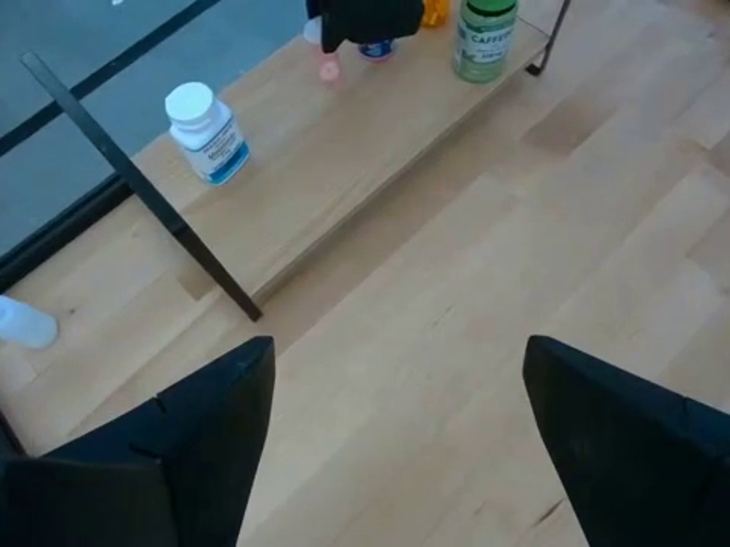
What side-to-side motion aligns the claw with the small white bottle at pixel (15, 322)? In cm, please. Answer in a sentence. The horizontal offset in the image from the tool tip to the small white bottle at pixel (15, 322) is 29.7 cm to the left.
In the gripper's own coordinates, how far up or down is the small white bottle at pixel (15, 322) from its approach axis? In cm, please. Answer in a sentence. For the arm to point straight at the small white bottle at pixel (15, 322), its up/down shift in the gripper's own frame is 12.2 cm down.
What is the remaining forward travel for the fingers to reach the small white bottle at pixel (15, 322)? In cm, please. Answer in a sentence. The forward offset of the small white bottle at pixel (15, 322) from the gripper's fingertips along the approach axis is 27.9 cm.
